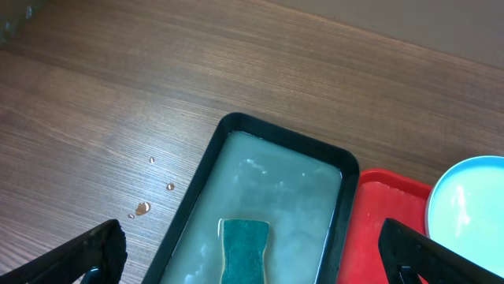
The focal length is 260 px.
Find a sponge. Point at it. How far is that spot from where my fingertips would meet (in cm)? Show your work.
Where the fingertips would meet: pixel (249, 233), depth ≈ 9.5 cm
Sponge: pixel (246, 233), depth ≈ 29.0 cm
Ahead = object depth − fingertip depth = 29.0 − 9.5 = 19.5 cm
Right of the fingertips ≈ -0.6 cm
Down from the fingertips ≈ 6.9 cm
Total distance = √(ahead² + right² + down²) = √(19.5² + (-0.6)² + 6.9²) = 20.7 cm
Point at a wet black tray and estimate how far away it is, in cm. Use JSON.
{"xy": [237, 121], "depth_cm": 35.4}
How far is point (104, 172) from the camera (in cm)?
34.4
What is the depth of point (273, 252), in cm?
31.1
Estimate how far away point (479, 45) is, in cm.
45.9
